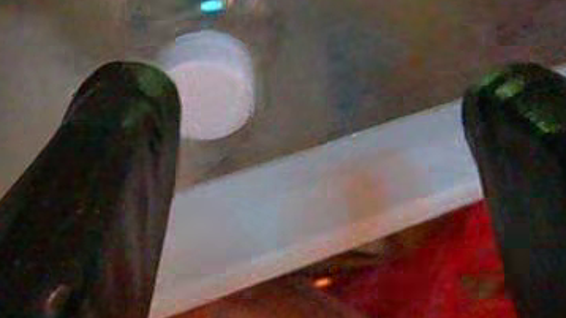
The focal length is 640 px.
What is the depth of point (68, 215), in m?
0.064
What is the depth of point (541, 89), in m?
0.086
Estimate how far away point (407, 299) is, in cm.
31.7
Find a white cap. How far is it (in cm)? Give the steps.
Position in the image: (207, 64)
Opposite edges: (196, 32), (228, 135)
Apparent size = √((228 − 196)² + (135 − 32)²) = 108 px
True size ≈ 3.0 cm
Distance = focal length × true size / apparent size = 640 × 3.0 / 108 = 17.8 cm
